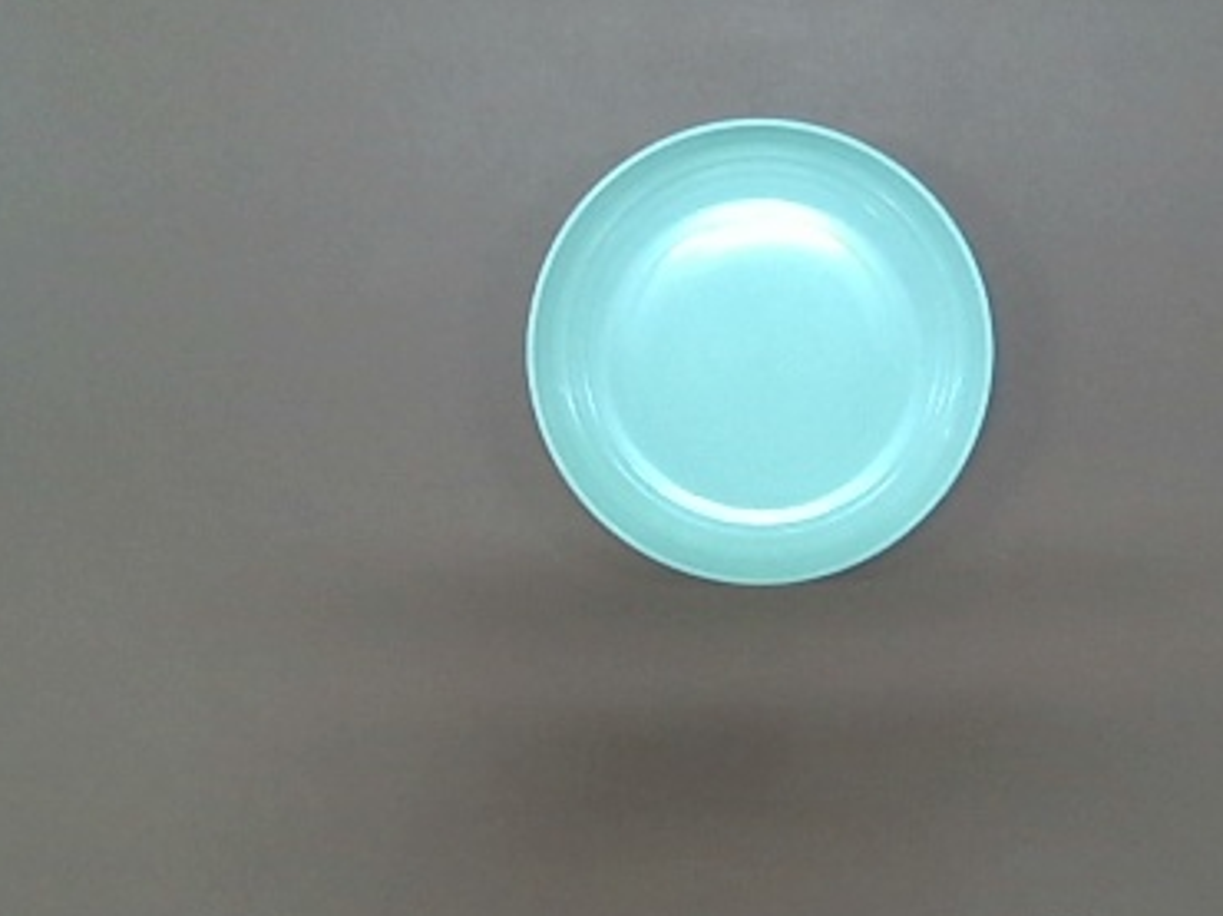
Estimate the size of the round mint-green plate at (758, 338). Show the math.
True size ≈ 19.6 cm
Opposite edges: (761, 120), (761, 583)
Apparent size = 583 − 120 = 463 px
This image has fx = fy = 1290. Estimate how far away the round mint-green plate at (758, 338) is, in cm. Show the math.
Depth = focal length × true size / apparent size = 1290 × 19.6 / 463 = 54.6 cm
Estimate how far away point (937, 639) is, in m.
0.584
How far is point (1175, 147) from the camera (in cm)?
54.9
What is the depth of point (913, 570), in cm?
58.0
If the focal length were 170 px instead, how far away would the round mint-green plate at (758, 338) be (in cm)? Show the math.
Depth = focal length × true size / apparent size = 170 × 19.6 / 463 = 7.2 cm
